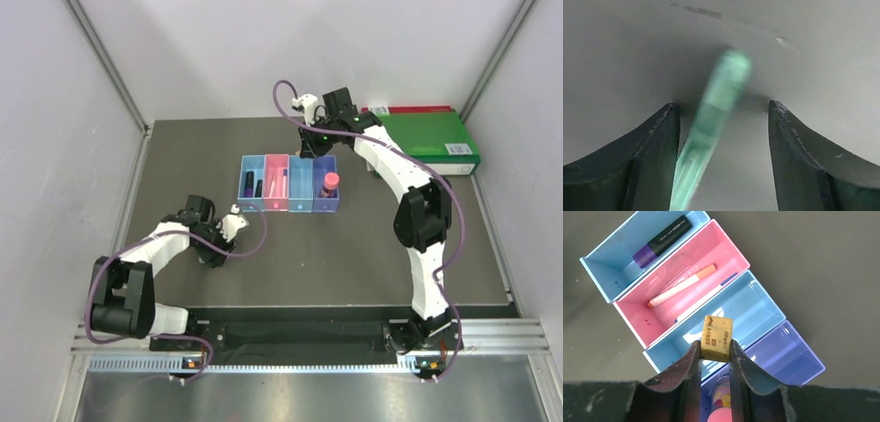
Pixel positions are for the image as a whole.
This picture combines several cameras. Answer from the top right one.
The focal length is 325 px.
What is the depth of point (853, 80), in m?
0.147
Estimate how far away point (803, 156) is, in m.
0.084
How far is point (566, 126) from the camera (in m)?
0.154
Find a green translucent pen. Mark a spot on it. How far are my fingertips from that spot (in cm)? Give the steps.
Where the fingertips would meet: pixel (722, 110), depth ≈ 14.9 cm
Green translucent pen: pixel (712, 118), depth ≈ 15.0 cm
Forward = object depth - fingertip depth = 15.0 - 14.9 = 0.1 cm
Right of the fingertips ≈ -0.5 cm
Down from the fingertips ≈ 0.4 cm
Total distance = sqrt(forward^2 + right^2 + down^2) = sqrt(0.1^2 + (-0.5)^2 + 0.4^2) = 0.6 cm
